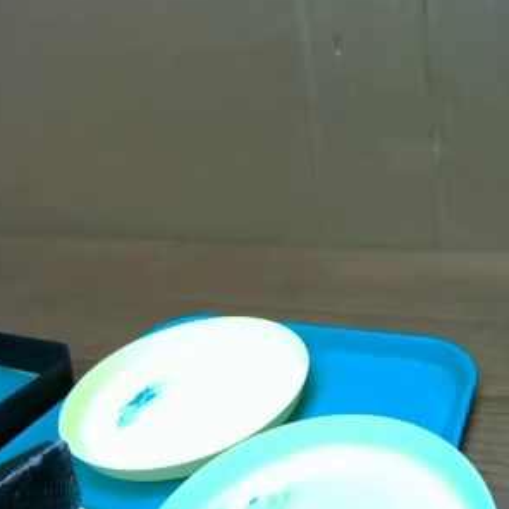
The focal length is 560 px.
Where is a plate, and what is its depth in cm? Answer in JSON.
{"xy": [343, 497], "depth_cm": 31.6}
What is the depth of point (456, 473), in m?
0.291
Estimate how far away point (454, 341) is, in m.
0.463
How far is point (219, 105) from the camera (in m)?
0.678
